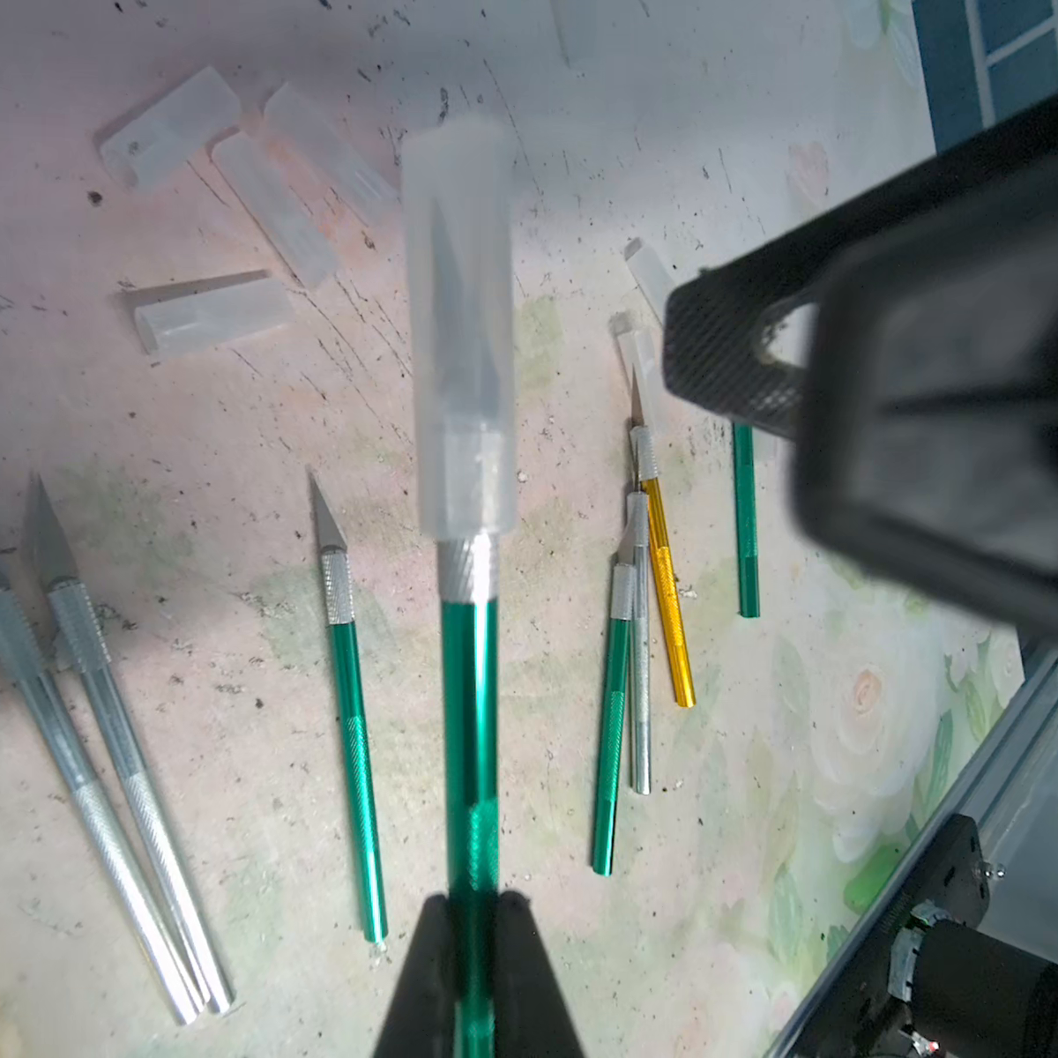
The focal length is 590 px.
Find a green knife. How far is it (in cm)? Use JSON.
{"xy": [331, 545], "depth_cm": 17.8}
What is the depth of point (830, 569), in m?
0.318
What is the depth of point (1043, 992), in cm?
29.7
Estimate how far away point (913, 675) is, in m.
0.364
